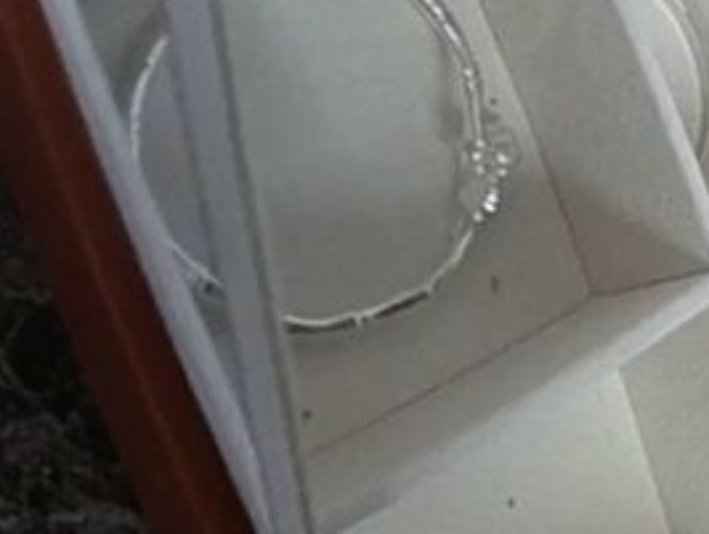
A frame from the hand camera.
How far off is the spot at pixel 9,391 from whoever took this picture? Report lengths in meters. Roughly 0.130 meters.
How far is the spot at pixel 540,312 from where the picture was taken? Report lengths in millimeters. 161 millimeters.
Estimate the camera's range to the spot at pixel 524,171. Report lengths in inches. Somewhere near 6.4 inches.
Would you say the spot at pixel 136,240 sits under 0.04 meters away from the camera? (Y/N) N.
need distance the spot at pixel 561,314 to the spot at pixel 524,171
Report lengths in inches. It's about 1.1 inches.
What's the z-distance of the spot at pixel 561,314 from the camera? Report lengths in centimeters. The depth is 16.2 centimeters.
